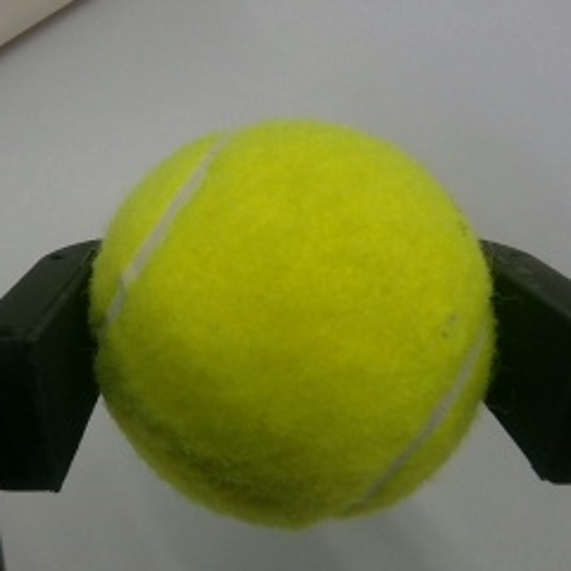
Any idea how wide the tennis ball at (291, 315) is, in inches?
Around 2.5 inches across.
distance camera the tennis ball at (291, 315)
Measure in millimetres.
71 millimetres from the camera.
